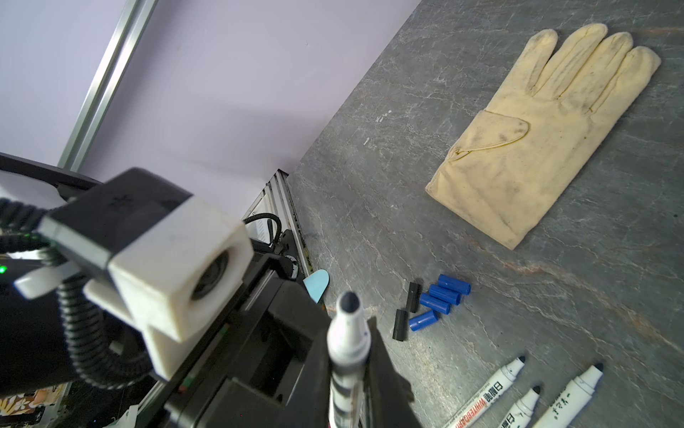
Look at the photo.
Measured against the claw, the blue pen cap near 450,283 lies right.
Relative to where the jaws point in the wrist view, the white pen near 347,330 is 0.030 m up.
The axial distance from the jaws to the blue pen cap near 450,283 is 0.150 m.
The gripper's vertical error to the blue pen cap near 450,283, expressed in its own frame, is 0.114 m down.
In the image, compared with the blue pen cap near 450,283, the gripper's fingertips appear lower.
